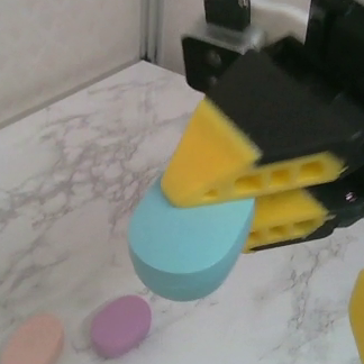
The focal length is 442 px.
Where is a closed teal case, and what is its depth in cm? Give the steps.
Location: (183, 249)
Opposite edges: (129, 230), (238, 255)
Size in the image = √((238 − 129)² + (255 − 230)²) = 112 px
True size ≈ 4.0 cm
Depth = focal length × true size ÷ size in the image = 442 × 4.0 ÷ 112 = 15.8 cm
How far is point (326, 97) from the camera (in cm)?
17.0
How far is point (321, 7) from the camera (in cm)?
17.1
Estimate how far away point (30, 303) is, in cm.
43.0
